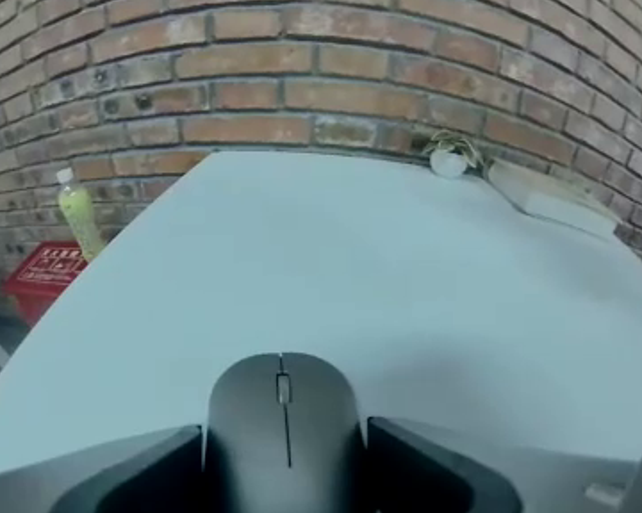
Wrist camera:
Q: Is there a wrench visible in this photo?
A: No, there isn't.
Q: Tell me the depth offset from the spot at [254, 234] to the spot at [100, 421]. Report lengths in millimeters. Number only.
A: -149
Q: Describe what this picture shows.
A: A wide-angle view shows a grey computer mouse between gripper fingers at a white table, with a small plant in a white pot by a brick wall and a bottle and red box off to the left.
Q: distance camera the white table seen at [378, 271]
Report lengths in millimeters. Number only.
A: 213
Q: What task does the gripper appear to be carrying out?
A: The gripper seems to be holding or moving a computer mouse at a table.
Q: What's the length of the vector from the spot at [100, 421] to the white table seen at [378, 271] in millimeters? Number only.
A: 206
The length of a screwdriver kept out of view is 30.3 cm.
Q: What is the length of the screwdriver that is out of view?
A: 30.3 cm
